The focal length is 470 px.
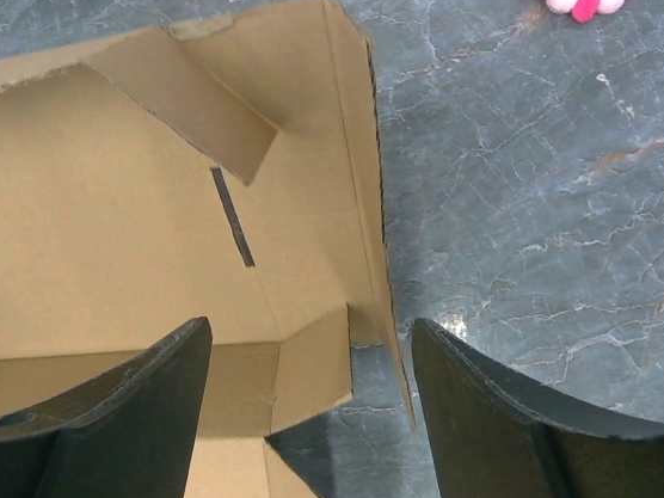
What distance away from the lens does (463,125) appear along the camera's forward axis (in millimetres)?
291

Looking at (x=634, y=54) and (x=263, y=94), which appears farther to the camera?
(x=634, y=54)

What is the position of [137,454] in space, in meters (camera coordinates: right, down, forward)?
(-0.037, 0.039, 0.087)

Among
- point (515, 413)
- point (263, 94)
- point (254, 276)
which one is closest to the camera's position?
point (515, 413)

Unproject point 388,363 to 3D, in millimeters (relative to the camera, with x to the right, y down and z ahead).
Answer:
(34, 70, 282)

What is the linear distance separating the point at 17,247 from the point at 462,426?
258mm

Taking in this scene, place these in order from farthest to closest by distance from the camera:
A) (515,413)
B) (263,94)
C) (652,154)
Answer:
(652,154) → (263,94) → (515,413)

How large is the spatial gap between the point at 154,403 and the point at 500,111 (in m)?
0.265

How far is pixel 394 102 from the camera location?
0.298 meters

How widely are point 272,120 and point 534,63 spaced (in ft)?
0.600

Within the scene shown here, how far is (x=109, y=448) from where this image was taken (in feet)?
0.245

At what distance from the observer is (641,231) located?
272 mm

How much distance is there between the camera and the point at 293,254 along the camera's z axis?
0.244 meters

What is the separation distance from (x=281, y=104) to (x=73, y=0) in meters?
0.252

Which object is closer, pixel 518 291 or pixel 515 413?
pixel 515 413

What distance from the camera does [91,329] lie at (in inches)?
11.20

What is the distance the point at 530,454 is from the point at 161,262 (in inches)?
8.70

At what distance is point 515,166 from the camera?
11.20 inches

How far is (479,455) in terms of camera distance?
90mm

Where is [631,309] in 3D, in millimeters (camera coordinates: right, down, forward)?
(170, 35, 269)

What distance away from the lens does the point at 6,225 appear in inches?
9.63

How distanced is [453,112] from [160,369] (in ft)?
0.814

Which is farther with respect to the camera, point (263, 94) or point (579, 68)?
point (579, 68)
